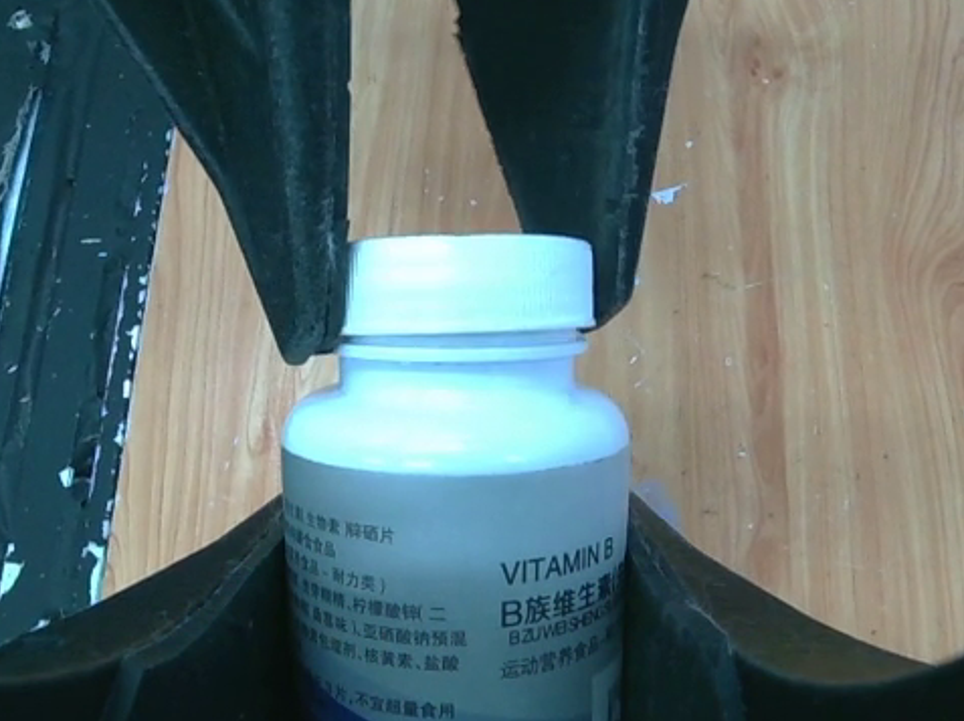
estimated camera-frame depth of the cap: 4 in.
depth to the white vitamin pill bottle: 4 in.
